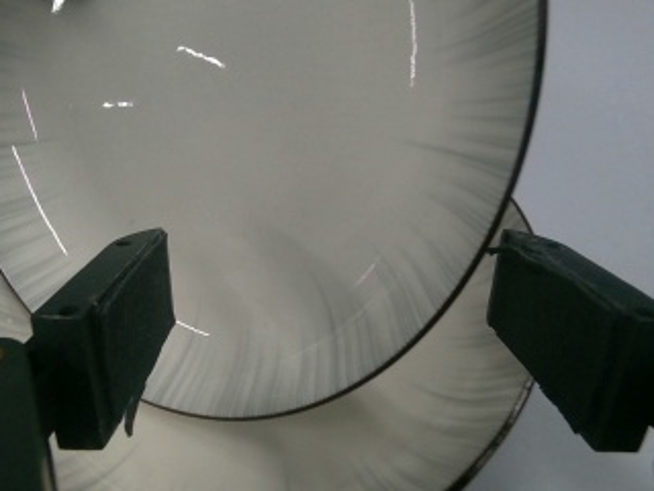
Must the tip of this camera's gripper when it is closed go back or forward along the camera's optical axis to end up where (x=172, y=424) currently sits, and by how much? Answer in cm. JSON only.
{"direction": "forward", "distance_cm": 2.7}

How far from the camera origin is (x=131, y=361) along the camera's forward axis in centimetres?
7.3

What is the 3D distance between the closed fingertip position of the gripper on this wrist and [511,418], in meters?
0.06

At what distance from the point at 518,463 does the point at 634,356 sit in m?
0.08

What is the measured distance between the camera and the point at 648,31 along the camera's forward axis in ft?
1.08

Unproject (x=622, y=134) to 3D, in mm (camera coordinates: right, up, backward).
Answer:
(157, 60, -248)

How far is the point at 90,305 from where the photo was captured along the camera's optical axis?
0.205ft

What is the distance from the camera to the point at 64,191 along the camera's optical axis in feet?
0.53

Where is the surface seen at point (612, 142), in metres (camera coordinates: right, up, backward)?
(0.149, 0.054, -0.242)

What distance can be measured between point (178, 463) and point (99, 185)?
10.4 centimetres

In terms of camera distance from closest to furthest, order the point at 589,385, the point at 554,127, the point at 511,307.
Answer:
the point at 589,385, the point at 511,307, the point at 554,127

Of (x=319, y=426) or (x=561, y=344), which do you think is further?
(x=319, y=426)

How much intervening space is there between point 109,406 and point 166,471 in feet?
0.26

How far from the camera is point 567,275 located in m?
0.08

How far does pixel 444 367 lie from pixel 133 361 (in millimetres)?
93

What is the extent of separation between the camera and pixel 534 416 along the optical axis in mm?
146

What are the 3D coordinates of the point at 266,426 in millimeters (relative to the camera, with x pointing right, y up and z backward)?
(-19, -57, -140)

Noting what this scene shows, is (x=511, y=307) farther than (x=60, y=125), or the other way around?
(x=60, y=125)

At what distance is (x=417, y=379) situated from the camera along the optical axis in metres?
0.14

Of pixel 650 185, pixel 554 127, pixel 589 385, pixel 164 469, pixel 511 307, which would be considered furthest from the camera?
pixel 554 127

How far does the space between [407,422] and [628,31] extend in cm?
34.7

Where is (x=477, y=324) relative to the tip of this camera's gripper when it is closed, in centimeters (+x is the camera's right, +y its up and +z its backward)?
(4.4, -1.7, -2.5)

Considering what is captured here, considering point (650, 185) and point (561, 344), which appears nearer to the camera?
point (561, 344)

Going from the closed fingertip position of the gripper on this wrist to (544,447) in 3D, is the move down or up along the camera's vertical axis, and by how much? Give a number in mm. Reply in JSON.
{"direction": "down", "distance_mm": 55}

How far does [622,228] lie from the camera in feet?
0.66

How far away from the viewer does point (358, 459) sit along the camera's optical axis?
128mm

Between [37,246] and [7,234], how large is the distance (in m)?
0.01
